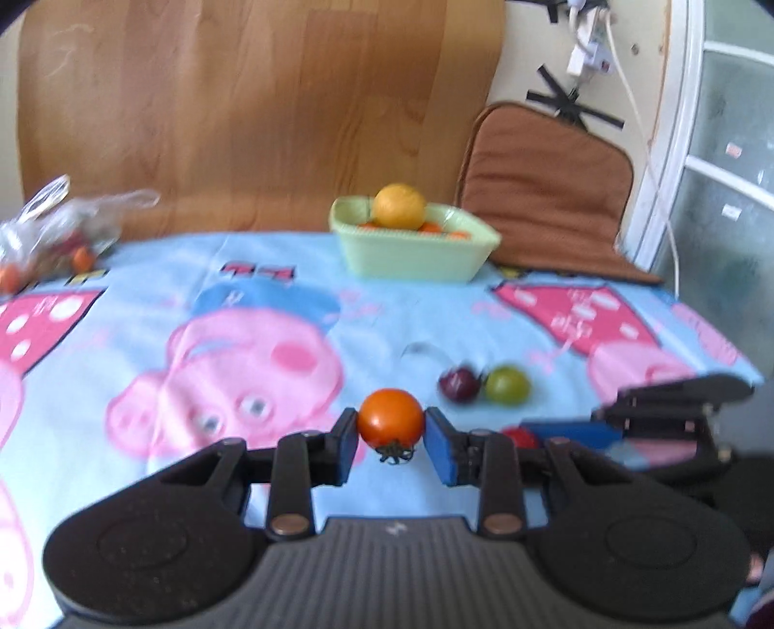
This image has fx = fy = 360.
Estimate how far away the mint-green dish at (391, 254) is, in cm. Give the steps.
Real size ≈ 15.6 cm
Opposite edges: (337, 234), (494, 250)
Apparent size = √((494 − 337)² + (250 − 234)²) = 158 px
Distance = focal length × real size / apparent size = 360 × 15.6 / 158 = 35.5 cm
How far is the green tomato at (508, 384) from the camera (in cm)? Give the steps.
Real size ≈ 2.5 cm
Opposite edges: (502, 404), (514, 366)
Apparent size = √((514 − 502)² + (404 − 366)²) = 40 px
Distance = focal length × real size / apparent size = 360 × 2.5 / 40 = 22.5 cm
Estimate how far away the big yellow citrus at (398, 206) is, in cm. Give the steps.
Real size ≈ 6.4 cm
Opposite edges: (372, 204), (424, 208)
Apparent size = √((424 − 372)² + (208 − 204)²) = 52 px
Distance = focal length × real size / apparent size = 360 × 6.4 / 52 = 44.3 cm
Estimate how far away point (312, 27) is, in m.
0.33
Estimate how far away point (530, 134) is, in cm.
48.3
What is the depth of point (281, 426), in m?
0.19
